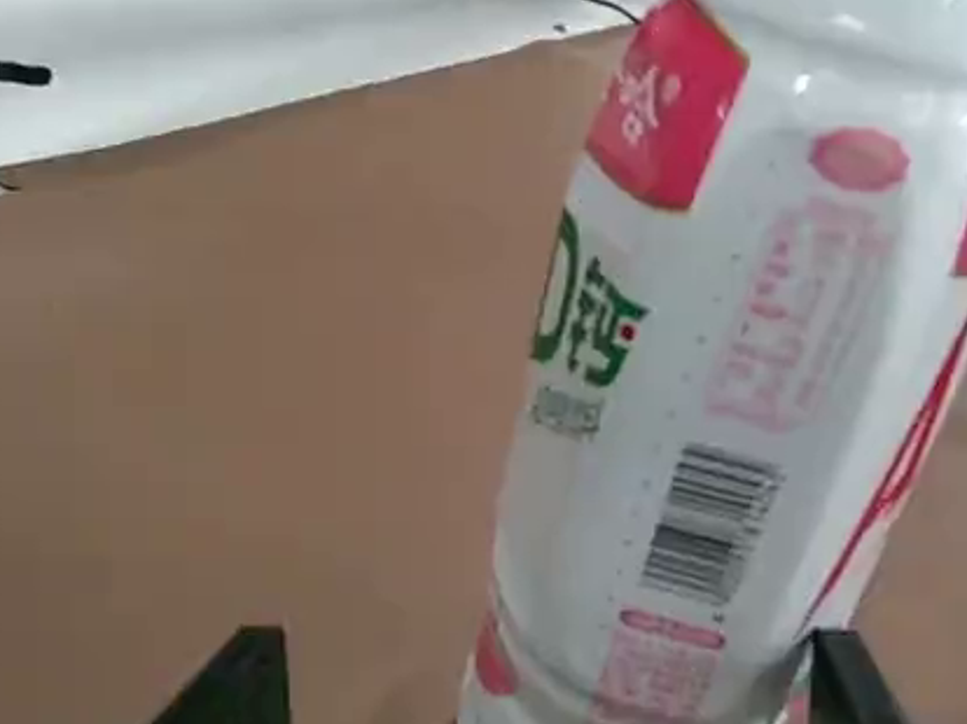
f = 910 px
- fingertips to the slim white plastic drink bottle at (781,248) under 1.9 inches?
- No
